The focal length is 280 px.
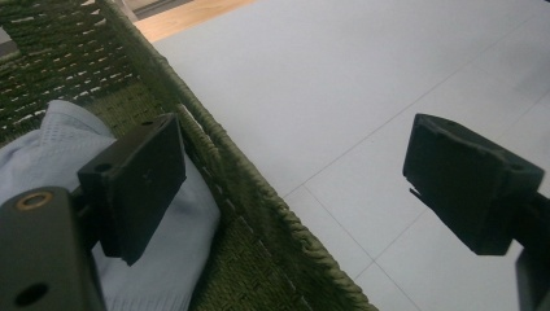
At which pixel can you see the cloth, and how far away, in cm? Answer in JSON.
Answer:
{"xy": [40, 148], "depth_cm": 17.6}

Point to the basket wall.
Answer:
(260, 214)

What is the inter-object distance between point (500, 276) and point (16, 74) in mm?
483

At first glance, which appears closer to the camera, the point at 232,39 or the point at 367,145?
the point at 367,145

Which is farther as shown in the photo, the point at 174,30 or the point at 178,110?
the point at 174,30

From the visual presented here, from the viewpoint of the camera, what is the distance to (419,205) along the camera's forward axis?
0.267m

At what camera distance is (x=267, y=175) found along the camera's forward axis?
280mm

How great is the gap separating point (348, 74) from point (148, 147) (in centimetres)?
33.0

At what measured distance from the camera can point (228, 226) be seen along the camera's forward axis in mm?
248

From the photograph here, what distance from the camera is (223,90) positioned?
344 millimetres

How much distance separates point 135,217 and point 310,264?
9.0 centimetres

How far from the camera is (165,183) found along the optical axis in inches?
3.50

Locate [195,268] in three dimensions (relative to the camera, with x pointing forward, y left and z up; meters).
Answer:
(0.205, 0.058, -0.083)

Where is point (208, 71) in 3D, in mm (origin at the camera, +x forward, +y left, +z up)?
(362, 86, 108)

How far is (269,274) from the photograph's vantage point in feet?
0.747

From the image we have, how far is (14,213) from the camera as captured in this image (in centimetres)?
6.0

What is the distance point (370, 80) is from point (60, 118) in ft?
1.063

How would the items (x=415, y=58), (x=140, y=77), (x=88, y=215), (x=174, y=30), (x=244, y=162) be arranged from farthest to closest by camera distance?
(x=174, y=30) → (x=415, y=58) → (x=140, y=77) → (x=244, y=162) → (x=88, y=215)

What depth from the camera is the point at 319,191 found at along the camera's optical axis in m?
0.272
